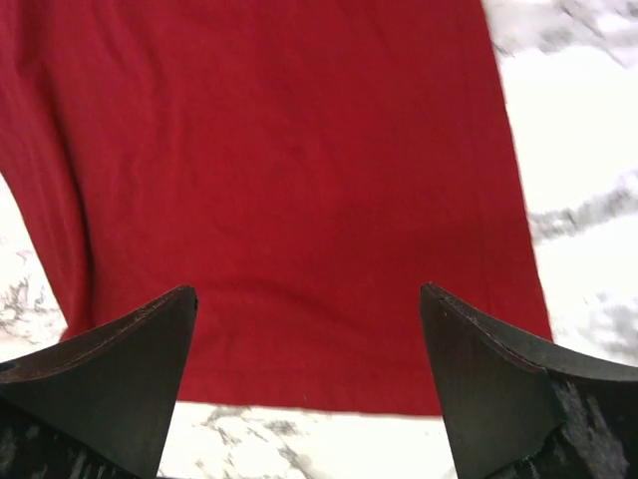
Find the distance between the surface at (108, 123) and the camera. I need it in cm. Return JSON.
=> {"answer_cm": 33.3}
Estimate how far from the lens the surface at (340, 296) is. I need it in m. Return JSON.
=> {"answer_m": 0.286}
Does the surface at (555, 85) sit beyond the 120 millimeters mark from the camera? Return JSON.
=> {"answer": true}
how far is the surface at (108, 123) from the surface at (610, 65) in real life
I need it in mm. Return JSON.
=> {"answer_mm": 361}
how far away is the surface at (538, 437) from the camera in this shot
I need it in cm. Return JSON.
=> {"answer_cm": 6.7}
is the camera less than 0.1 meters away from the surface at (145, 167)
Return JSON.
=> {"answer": false}
